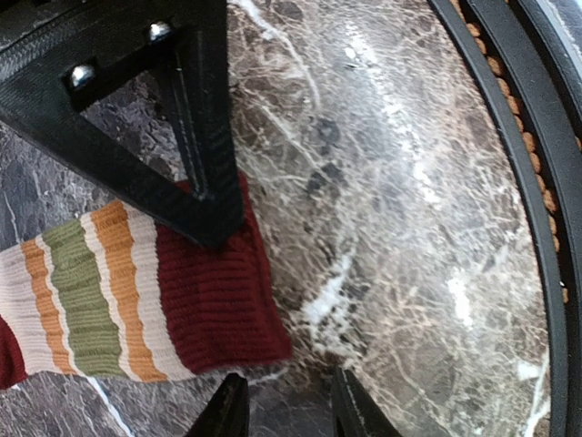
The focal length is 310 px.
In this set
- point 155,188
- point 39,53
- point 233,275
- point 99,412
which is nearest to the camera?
point 39,53

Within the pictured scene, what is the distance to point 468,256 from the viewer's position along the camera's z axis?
0.096 meters

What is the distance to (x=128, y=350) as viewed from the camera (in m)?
0.109

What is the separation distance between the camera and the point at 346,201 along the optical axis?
0.339 ft

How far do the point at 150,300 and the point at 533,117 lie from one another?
0.540 feet

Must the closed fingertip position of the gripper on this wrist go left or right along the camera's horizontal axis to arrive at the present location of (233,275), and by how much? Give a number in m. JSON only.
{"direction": "left", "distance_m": 0.019}

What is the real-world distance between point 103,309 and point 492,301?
154mm

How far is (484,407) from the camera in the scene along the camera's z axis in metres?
0.093

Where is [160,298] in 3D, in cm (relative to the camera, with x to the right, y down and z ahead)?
(-4.5, 2.9, 10.7)

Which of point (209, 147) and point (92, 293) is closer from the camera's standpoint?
point (209, 147)

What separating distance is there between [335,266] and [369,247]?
1.3 cm

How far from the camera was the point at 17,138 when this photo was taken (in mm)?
134

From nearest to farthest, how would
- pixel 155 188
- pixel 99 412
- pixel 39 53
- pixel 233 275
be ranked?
pixel 39 53 < pixel 155 188 < pixel 233 275 < pixel 99 412

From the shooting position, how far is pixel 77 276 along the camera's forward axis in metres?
0.117

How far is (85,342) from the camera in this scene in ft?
0.378

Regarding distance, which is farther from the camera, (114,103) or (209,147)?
(114,103)

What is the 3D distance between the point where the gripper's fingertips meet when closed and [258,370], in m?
0.020

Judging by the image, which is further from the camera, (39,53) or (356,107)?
(356,107)

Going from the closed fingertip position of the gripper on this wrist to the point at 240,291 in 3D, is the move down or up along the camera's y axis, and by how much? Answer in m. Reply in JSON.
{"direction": "up", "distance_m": 0.031}

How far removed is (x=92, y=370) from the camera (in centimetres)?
11.6

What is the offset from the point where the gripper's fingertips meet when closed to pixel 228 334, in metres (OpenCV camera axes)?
(-0.021, -0.015, 0.007)

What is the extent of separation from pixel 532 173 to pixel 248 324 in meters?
0.117

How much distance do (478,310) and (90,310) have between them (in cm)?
15.6

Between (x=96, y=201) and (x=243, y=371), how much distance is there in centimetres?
9.5

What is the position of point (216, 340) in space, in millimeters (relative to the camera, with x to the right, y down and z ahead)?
(-23, 42, 101)

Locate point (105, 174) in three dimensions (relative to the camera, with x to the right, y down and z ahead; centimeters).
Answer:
(-4.2, -1.1, 6.4)

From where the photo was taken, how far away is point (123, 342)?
11.0 cm
